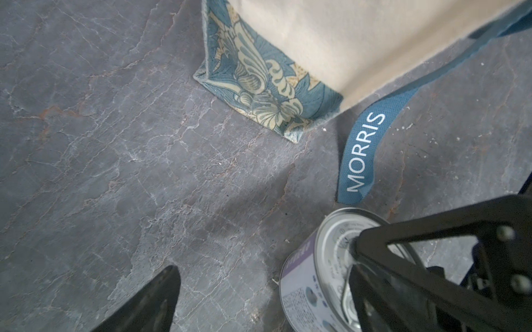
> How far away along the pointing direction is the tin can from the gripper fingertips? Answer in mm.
7 millimeters
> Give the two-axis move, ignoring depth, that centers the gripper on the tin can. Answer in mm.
Right: 33 millimeters and down: 32 millimeters
